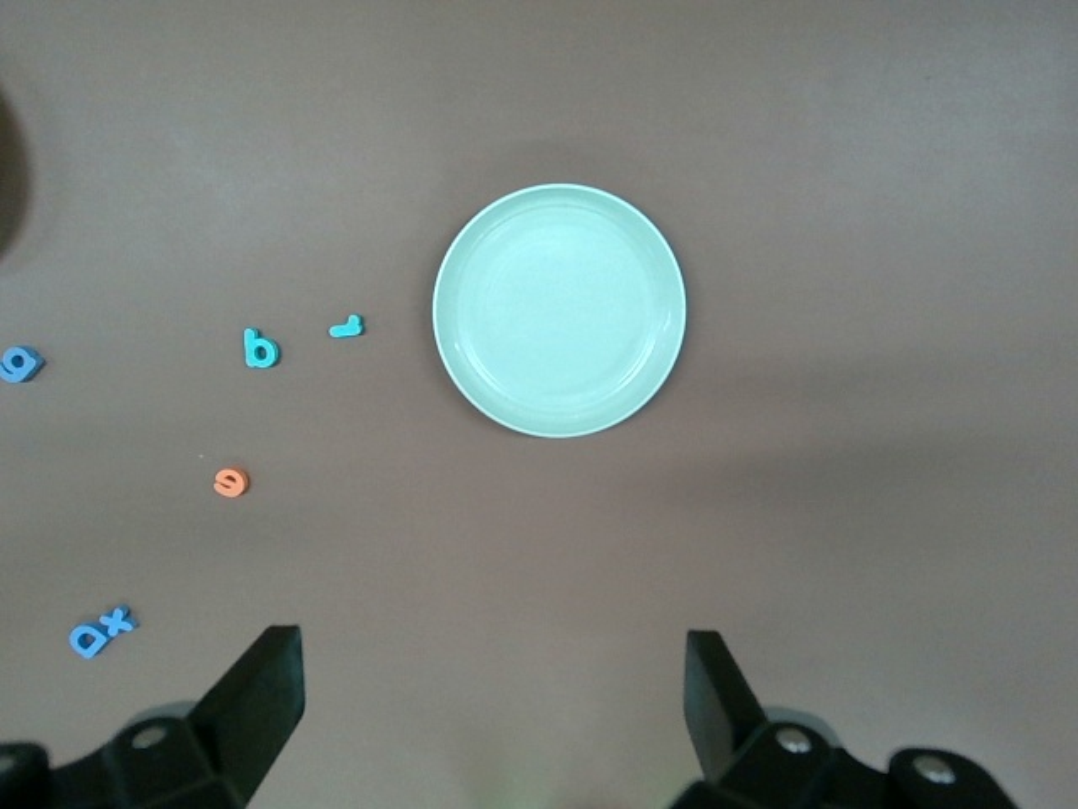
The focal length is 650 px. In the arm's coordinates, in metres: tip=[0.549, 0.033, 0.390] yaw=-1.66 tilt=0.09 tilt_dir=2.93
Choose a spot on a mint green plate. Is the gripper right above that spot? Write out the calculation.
Mint green plate: pixel (560, 290)
Spot straight below the gripper: (530, 382)
Offset right in the picture ≈ 0.024 m
Offset up in the picture ≈ 0.074 m
Picture right, in the arm's axes = (cos(yaw), sin(yaw)) = (cos(-1.66), sin(-1.66)) = (-0.089, -0.996)
Picture up, in the arm's axes = (-sin(yaw), cos(yaw)) = (0.996, -0.089)
Move = offset right × picture right + offset up × picture up = 0.024 × (-0.089, -0.996) + 0.074 × (0.996, -0.089) = (0.072, -0.030) m
New position = tip + move = (0.549, 0.033) + (0.072, -0.030) = (0.621, 0.003) m
Distance to move = √(0.072² + (-0.030)²) = 0.078 m
Lined up (within 0.02 m)? 0.078 ≥ 0.02, so no
